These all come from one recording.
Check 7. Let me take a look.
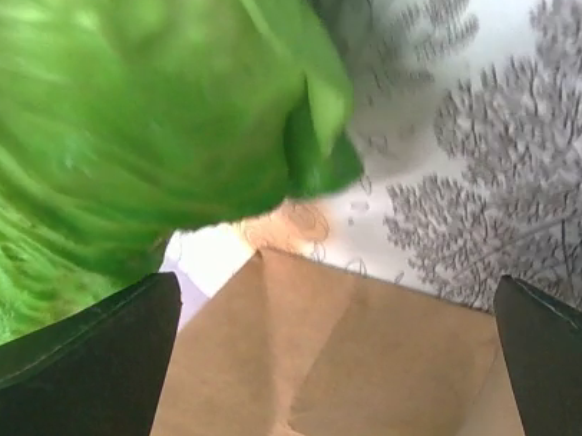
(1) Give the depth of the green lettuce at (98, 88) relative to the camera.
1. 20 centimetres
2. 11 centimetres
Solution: 2
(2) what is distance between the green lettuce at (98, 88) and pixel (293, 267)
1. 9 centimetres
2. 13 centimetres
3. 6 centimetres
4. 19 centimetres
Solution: 2
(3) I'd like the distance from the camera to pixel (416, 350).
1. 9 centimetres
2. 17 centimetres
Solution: 2
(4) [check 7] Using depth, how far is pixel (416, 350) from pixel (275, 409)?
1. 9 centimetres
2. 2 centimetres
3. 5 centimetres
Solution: 3
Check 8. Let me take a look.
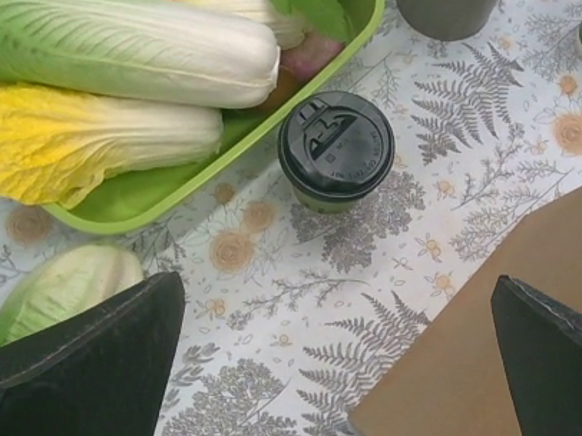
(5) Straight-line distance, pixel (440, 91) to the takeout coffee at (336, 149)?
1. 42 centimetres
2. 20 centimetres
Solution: 2
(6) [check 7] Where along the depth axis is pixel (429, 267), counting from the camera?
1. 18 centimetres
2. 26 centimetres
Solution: 1
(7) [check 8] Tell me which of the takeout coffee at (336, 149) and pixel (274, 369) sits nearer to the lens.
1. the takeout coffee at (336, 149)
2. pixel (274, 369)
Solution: 1
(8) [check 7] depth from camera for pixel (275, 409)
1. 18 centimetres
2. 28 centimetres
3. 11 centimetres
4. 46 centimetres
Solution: 1
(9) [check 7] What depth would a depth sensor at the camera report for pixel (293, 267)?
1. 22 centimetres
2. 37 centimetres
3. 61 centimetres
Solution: 1
